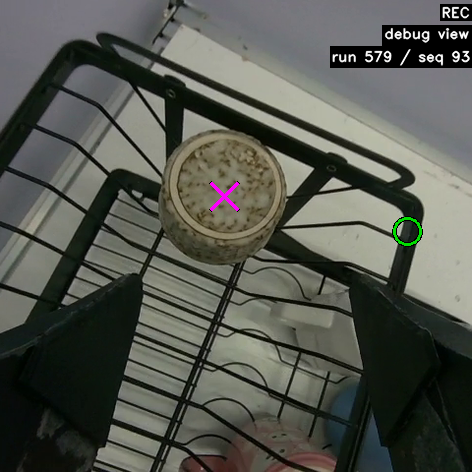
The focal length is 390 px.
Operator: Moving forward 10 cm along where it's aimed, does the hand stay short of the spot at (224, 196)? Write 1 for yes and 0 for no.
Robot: 0
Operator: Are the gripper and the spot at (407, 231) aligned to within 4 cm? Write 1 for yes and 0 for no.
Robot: 0
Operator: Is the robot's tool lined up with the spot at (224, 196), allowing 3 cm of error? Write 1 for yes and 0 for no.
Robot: 1
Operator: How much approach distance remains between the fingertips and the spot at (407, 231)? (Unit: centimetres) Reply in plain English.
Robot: Something like 5.8 cm.
